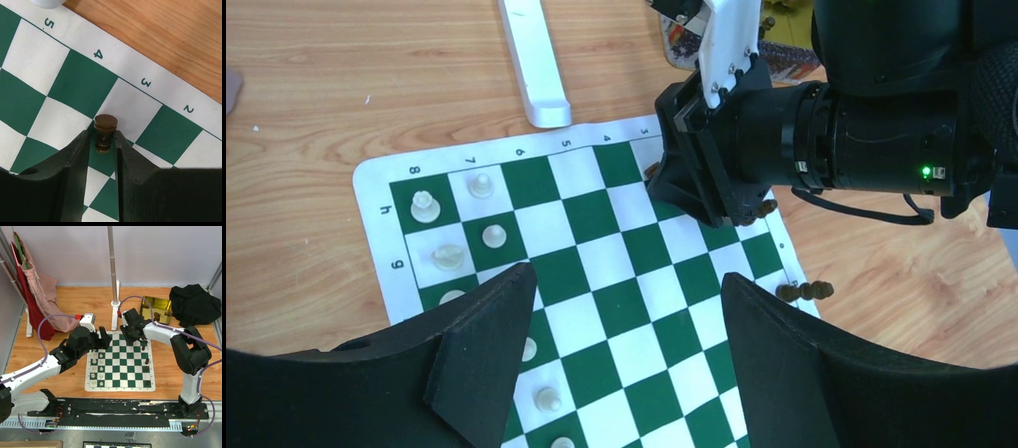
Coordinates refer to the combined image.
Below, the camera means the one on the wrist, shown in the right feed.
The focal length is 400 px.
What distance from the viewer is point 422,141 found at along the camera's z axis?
0.936ft

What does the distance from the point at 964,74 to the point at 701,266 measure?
0.225 m

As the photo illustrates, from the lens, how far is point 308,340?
234mm

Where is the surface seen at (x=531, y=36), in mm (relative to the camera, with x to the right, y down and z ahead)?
(-77, -151, 316)

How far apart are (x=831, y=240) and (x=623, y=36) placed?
0.945 ft

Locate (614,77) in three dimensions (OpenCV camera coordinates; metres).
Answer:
(-0.013, -0.134, 0.359)

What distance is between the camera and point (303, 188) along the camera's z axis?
251 mm

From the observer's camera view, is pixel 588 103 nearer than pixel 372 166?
No

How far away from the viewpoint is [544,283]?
0.292 m

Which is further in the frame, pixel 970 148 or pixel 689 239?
pixel 689 239

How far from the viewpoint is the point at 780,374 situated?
0.090 m

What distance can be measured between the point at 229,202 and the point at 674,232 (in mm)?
295

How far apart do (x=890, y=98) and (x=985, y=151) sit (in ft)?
0.137

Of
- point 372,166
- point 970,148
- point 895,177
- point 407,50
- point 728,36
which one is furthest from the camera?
point 407,50

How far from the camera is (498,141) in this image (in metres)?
0.302

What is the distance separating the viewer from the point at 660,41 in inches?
15.29

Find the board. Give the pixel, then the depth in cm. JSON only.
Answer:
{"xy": [599, 252], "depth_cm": 31.3}

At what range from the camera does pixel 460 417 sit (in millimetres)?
87
